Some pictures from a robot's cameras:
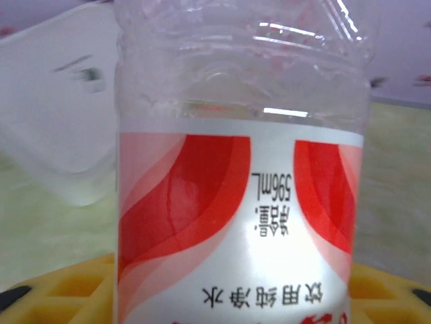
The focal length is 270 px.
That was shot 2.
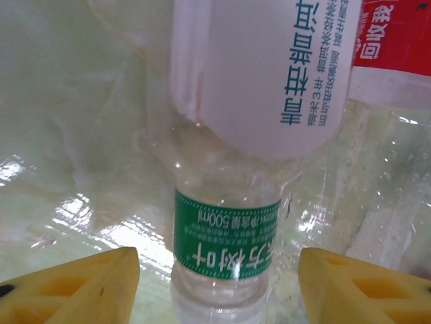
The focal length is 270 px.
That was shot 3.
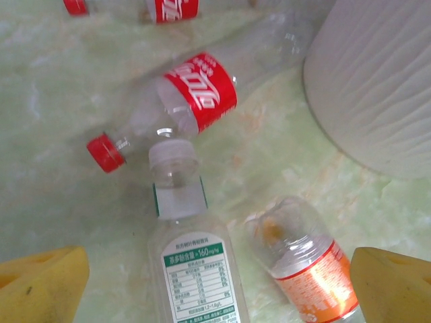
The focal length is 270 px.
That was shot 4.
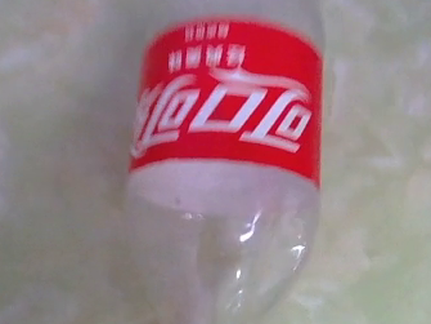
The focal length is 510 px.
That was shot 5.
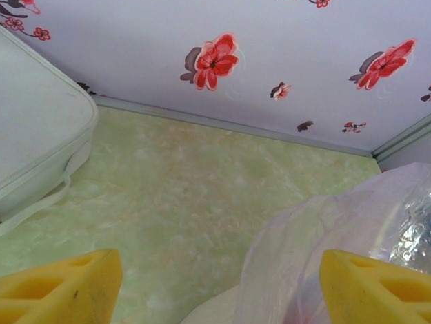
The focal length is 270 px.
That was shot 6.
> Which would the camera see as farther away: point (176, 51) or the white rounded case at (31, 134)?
I'd go with point (176, 51).
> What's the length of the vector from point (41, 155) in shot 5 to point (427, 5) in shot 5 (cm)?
Estimated: 18.3 cm.
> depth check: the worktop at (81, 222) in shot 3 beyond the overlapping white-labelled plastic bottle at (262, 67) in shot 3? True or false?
True
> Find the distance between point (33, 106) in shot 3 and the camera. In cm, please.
About 10.7 cm.
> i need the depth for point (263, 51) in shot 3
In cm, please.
Looks like 6.2 cm.
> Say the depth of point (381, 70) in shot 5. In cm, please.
Looks like 22.2 cm.
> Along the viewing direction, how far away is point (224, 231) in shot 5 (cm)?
It's about 13.2 cm away.
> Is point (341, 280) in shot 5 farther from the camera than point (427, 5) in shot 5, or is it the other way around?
My answer is point (427, 5) in shot 5.
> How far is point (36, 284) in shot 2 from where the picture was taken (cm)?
6.1 cm or so.
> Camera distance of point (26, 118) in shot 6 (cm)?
The depth is 29.7 cm.
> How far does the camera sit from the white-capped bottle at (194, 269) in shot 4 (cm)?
17.1 cm, roughly.
